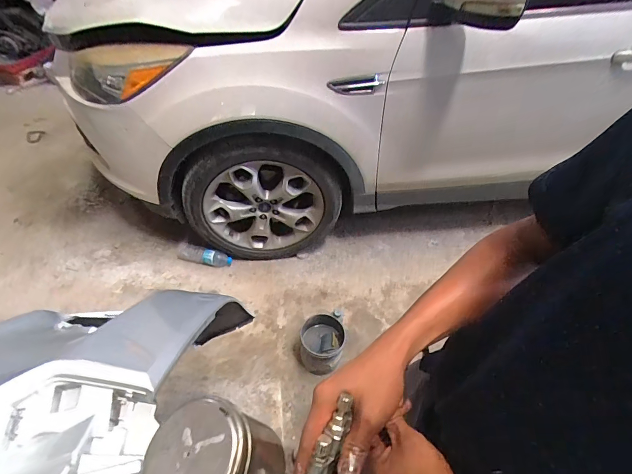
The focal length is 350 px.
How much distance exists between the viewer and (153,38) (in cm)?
131.2

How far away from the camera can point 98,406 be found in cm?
41.7

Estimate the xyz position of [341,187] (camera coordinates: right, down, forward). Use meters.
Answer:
(0.113, -0.213, 1.505)

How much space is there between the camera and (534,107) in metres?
1.38

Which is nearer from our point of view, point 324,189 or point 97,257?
point 324,189

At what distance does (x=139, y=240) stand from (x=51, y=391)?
5.005 feet

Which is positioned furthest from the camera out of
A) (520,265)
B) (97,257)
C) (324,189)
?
(97,257)

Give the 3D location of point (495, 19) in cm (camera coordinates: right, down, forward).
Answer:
(54.8, -66.3, 105.6)

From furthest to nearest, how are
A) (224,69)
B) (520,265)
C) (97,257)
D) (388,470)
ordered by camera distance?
1. (97,257)
2. (224,69)
3. (520,265)
4. (388,470)

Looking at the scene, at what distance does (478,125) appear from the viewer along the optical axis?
1422 mm

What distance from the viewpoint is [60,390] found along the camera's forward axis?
1.401ft

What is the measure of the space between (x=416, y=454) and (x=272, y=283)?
1.34 meters

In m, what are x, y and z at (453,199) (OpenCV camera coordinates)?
(0.689, -0.190, 1.736)

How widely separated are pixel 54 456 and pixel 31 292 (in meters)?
1.65

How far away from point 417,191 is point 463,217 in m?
0.55

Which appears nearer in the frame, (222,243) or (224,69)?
(224,69)

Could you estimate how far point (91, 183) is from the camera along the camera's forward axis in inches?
82.48

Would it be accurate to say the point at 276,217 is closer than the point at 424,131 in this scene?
No

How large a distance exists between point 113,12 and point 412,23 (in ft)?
3.53

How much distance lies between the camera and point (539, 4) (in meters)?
1.21

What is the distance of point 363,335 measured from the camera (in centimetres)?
158.6

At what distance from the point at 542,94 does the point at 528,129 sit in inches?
5.47

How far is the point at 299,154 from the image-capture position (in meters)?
1.33
